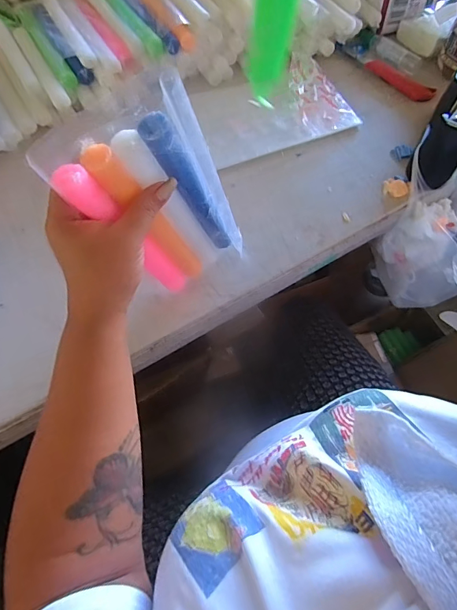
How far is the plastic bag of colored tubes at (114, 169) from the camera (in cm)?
34.4
